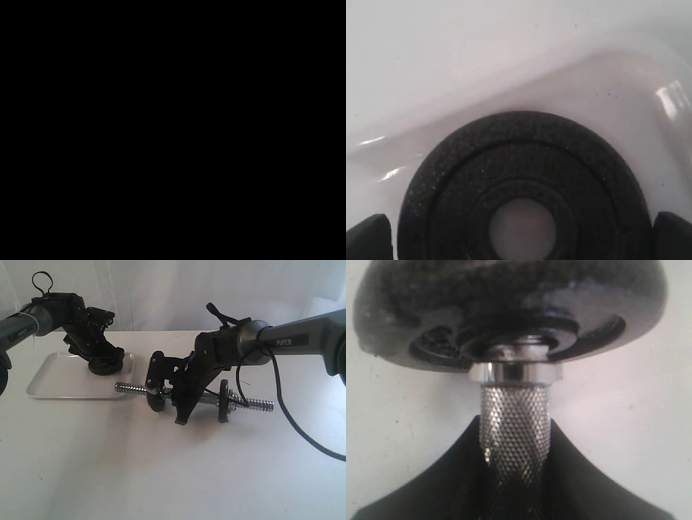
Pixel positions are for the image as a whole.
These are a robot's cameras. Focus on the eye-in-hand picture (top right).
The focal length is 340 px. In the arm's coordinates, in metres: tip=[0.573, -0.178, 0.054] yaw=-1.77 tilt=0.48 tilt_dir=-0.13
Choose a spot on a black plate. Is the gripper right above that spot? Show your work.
Black plate: pixel (526, 151)
Spot straight below the gripper: (522, 234)
Offset right in the image: about 0.001 m
Offset up in the image: about 0.031 m
Image right, in the arm's axes = (cos(yaw), sin(yaw)) = (cos(-1.77), sin(-1.77)) = (-0.198, -0.980)
Image up, in the arm's axes = (-sin(yaw), cos(yaw)) = (0.980, -0.198)
Move = offset right * image right + offset up * image up = 0.001 * (-0.198, -0.980) + 0.031 * (0.980, -0.198) = (0.030, -0.007) m
Target = tip + move = (0.573, -0.178) + (0.030, -0.007) = (0.603, -0.185) m
Distance to move = sqrt(0.030^2 + (-0.007)^2) = 0.031 m
Lined up (within 0.02 m)? 0.031 >= 0.02, so no
